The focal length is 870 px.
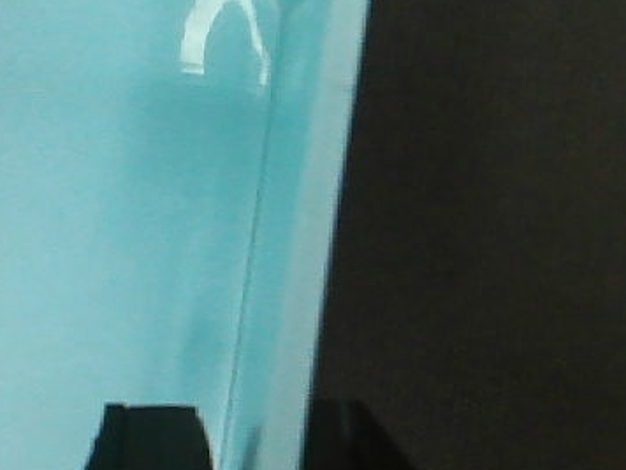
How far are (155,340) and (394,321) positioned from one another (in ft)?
0.264

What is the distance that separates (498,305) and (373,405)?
0.163 feet

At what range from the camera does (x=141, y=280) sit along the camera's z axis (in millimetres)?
190

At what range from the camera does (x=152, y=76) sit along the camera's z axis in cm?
19.7

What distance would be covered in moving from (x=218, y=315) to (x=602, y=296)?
12.7cm

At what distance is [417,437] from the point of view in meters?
0.248

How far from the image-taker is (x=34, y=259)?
0.187 meters

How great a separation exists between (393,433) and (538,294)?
0.199 feet

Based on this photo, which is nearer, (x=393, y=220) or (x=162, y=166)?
(x=162, y=166)

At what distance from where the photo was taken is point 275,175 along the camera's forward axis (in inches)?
7.36

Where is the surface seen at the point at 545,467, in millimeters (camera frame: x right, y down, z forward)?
(66, 67, 259)

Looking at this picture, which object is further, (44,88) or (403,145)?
(403,145)

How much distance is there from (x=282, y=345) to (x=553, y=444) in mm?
185

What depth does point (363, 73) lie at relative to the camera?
9.82 inches

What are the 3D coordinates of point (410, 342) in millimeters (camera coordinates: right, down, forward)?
(27, 30, 249)

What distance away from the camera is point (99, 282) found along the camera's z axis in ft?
0.619

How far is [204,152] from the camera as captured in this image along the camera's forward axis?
19.8cm

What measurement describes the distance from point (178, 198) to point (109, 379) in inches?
1.70

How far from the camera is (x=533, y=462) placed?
25.9 cm

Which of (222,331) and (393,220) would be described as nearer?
(222,331)

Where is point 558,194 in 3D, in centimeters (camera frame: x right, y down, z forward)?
(7.2, -1.2, 26.5)
